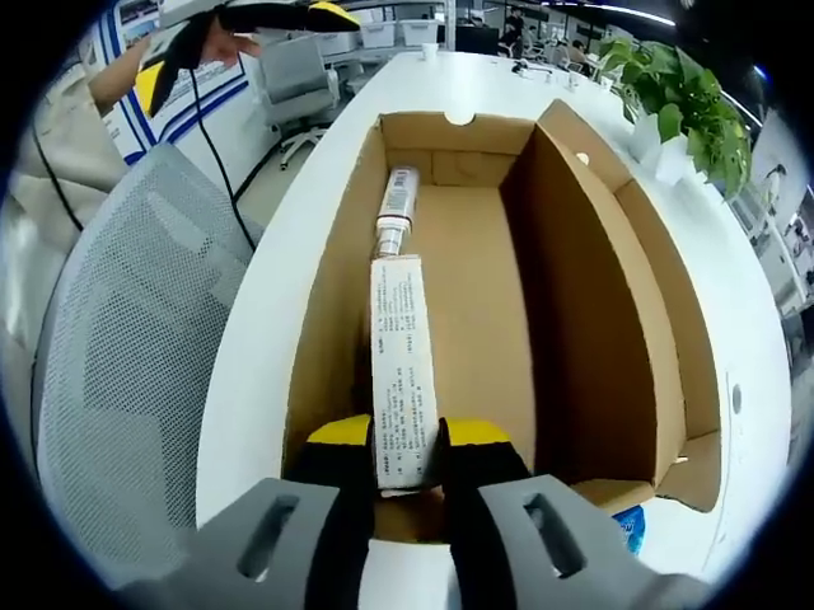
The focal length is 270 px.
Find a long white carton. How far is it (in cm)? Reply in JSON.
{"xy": [405, 413], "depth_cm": 10.5}
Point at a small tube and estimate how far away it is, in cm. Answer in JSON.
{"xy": [394, 221], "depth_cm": 20.9}
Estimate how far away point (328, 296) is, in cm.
12.7
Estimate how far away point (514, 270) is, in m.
0.213
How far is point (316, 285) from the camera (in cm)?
11.4
